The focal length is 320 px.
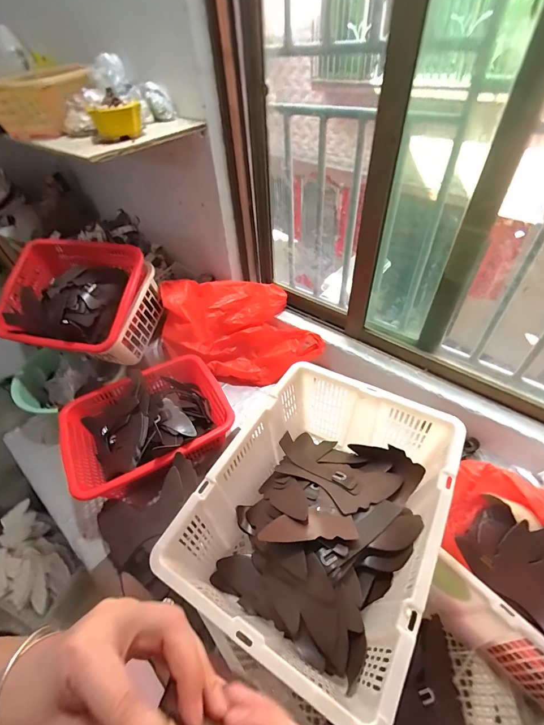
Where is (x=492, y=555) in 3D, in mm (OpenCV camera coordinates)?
(391, 344, 552)

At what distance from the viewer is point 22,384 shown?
91.7cm

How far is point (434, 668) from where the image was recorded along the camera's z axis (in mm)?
521

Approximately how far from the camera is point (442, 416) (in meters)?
0.489

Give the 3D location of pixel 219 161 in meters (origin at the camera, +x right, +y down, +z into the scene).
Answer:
(-0.139, -0.527, 0.879)

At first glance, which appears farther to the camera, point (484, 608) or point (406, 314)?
point (406, 314)

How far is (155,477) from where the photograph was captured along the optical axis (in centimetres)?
79.6

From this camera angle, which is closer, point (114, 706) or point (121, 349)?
point (114, 706)

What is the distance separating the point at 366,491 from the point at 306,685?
0.917 ft

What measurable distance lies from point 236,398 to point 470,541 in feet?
2.138

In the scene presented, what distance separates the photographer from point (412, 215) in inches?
28.13

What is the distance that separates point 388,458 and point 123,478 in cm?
54.5

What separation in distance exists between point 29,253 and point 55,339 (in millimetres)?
326

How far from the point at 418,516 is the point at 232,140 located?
3.127 ft

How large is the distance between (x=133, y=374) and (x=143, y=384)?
0.123 feet

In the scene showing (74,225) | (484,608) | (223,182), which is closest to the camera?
(484,608)

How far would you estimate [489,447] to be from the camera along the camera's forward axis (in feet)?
2.610

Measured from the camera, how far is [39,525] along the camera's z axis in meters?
1.233

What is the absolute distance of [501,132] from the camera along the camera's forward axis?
21.21 inches

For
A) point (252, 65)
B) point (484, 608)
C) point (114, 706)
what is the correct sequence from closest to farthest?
point (114, 706), point (484, 608), point (252, 65)

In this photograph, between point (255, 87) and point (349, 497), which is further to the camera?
point (255, 87)

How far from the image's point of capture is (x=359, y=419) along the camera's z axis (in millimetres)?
580

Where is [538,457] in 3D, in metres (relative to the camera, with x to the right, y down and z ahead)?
(0.625, 0.227, 0.745)
